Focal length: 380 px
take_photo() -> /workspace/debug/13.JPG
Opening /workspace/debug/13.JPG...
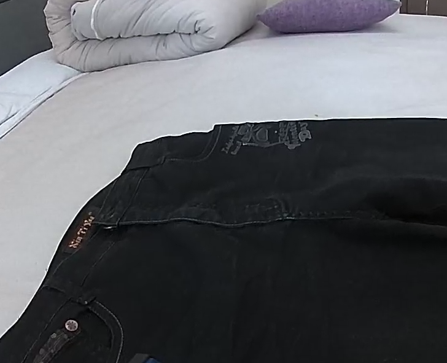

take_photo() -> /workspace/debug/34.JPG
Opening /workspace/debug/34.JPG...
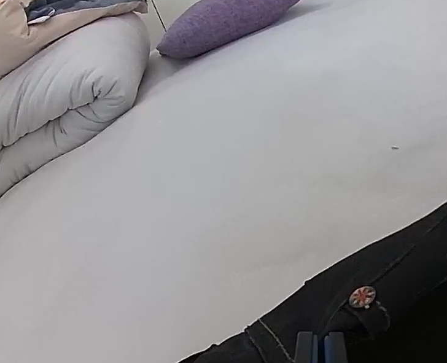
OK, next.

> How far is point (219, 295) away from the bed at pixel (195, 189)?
16.0cm or so.
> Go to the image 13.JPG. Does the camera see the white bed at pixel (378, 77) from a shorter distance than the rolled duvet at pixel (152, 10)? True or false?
true
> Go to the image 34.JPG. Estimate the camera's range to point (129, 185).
50.9cm.
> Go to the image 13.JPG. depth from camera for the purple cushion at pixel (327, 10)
About 104.0cm from the camera.
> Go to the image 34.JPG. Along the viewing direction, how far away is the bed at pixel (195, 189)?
The camera is 42.8cm from the bed at pixel (195, 189).
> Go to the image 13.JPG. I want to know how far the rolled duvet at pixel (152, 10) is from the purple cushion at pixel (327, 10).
Looks like 51.0cm.
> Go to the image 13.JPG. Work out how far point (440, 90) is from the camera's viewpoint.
Roughly 57.0cm from the viewpoint.
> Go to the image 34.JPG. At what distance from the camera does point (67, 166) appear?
That's 70.9cm.
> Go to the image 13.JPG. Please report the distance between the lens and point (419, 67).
That's 69.0cm.
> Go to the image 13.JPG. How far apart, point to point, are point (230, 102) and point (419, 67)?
The distance is about 39.9cm.
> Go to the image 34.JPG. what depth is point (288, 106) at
Approximately 49.3cm.
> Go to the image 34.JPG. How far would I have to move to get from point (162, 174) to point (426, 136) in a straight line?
Looks like 31.8cm.
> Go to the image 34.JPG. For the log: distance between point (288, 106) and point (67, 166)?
Best guess: 45.3cm.
